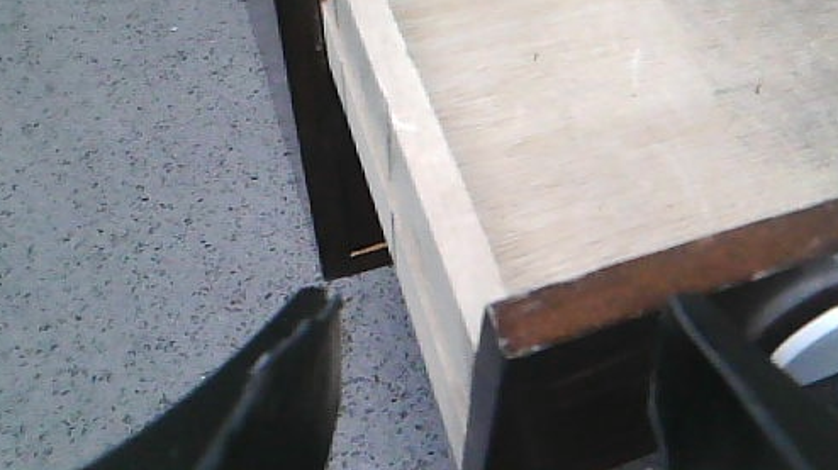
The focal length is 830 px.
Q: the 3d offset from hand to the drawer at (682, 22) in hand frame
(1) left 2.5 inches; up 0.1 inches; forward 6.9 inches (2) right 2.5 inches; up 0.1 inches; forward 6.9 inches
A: (2) right 2.5 inches; up 0.1 inches; forward 6.9 inches
